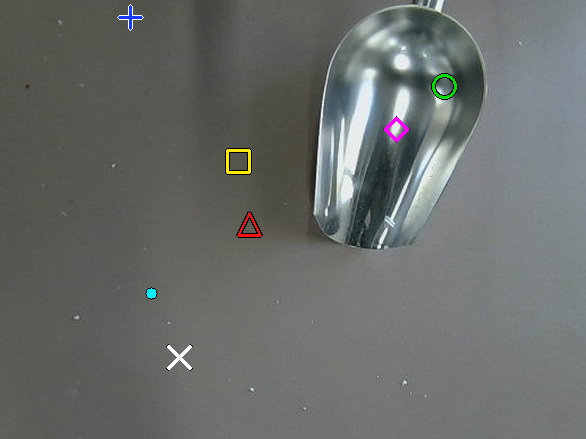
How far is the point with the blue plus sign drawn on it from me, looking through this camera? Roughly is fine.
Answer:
Roughly 33 centimetres
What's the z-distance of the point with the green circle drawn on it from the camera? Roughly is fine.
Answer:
Roughly 34 centimetres
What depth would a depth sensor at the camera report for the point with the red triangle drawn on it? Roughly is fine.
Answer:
Roughly 34 centimetres
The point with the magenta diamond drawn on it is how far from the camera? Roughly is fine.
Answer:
Roughly 33 centimetres
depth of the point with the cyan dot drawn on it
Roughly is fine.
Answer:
Roughly 33 centimetres
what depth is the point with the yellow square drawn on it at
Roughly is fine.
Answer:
Roughly 34 centimetres
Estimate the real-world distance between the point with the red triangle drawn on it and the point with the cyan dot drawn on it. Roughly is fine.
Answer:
Roughly 8 centimetres
